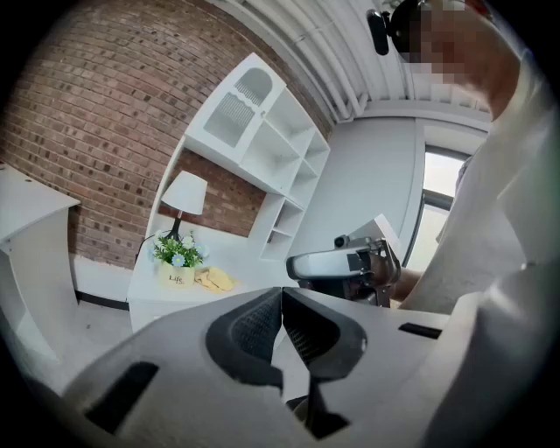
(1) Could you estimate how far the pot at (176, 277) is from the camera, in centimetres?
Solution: 33.4 cm
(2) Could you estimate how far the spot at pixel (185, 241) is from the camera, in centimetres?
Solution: 35.2 cm
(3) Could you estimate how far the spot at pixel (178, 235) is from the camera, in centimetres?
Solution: 60.9 cm
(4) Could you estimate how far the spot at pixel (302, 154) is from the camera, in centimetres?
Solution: 95.8 cm
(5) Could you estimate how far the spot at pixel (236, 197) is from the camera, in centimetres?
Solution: 104.6 cm
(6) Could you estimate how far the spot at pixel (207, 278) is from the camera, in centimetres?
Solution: 43.3 cm
